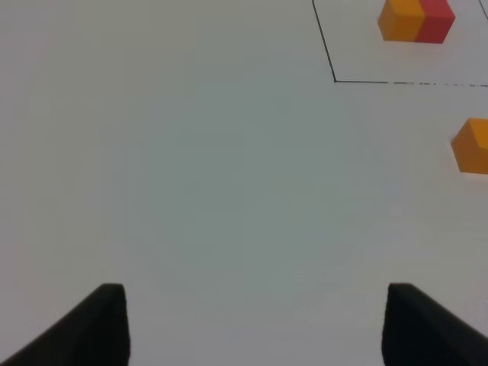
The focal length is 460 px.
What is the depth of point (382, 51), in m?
0.574
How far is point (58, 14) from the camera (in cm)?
54.5
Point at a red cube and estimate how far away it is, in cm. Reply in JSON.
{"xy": [439, 15], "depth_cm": 57.2}
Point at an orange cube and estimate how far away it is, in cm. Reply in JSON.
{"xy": [402, 17], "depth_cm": 56.7}
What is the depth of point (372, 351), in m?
0.342
